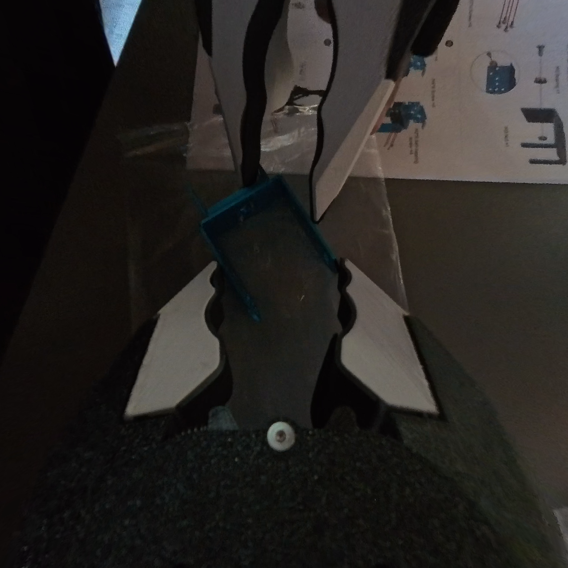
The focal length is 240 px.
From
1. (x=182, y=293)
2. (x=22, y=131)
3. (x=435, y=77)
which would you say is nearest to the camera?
(x=182, y=293)

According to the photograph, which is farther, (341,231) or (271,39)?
(341,231)

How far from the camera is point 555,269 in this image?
0.493 feet

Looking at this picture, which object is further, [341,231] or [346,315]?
[341,231]

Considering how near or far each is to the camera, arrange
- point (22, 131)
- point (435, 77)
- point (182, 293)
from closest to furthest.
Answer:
point (182, 293) → point (22, 131) → point (435, 77)

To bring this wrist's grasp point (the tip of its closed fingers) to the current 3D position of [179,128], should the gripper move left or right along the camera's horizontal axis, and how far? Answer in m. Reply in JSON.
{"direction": "left", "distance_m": 0.073}

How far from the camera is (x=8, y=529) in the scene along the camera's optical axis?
14.2 centimetres

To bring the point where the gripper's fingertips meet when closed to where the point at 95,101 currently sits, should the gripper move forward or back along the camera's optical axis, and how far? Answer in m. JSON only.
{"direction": "forward", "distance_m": 0.023}

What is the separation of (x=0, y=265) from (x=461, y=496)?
23.2cm

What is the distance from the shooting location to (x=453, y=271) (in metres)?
0.153

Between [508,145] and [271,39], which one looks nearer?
[271,39]

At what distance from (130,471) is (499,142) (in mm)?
247

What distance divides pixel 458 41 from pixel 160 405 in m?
0.278

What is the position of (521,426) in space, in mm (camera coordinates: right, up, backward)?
(139, -84, -140)

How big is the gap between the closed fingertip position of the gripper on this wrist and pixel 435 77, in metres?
0.169

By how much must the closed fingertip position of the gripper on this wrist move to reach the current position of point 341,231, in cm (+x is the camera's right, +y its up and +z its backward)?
(3.9, 2.0, -0.6)

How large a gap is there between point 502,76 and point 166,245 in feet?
0.852

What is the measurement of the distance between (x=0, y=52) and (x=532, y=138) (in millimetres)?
322

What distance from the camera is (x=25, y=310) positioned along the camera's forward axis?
0.157 meters

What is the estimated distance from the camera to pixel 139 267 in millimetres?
159

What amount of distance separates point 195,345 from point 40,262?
0.162m

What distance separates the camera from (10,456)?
0.147 metres

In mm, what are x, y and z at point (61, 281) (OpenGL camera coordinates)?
(-148, 1, -159)

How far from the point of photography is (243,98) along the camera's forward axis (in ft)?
0.363

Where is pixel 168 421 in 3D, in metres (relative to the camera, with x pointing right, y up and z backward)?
(-0.028, -0.034, -0.058)

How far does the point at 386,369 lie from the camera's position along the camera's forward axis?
2.76 inches

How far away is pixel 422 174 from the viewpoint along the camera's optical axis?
160mm
